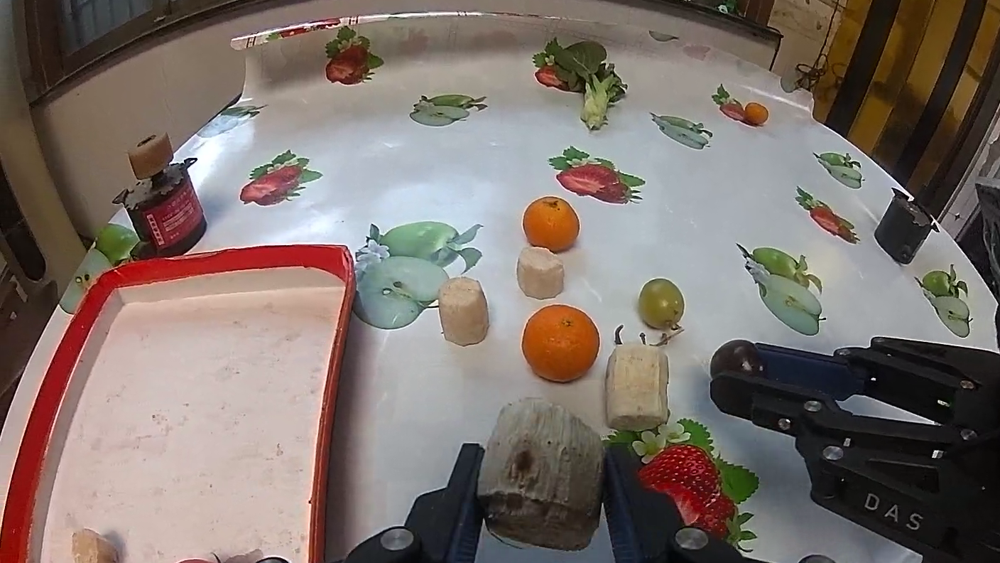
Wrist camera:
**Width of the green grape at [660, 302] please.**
27 mm

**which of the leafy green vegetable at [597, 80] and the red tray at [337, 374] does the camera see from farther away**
The leafy green vegetable

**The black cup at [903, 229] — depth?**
341 mm

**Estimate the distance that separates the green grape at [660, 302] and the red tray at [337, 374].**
167 mm

